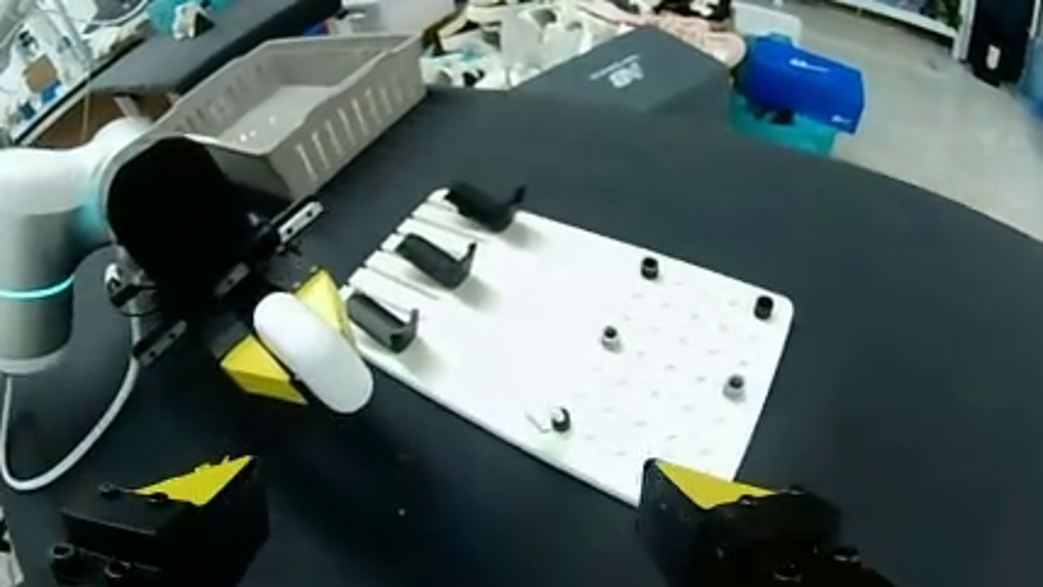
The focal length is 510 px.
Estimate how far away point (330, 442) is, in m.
0.313
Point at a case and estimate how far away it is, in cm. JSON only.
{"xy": [313, 351], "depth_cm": 18.3}
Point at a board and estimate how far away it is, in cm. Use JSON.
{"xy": [639, 376], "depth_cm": 27.8}
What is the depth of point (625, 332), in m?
0.299
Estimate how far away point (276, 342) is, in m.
0.188
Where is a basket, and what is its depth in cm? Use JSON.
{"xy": [374, 96], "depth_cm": 52.8}
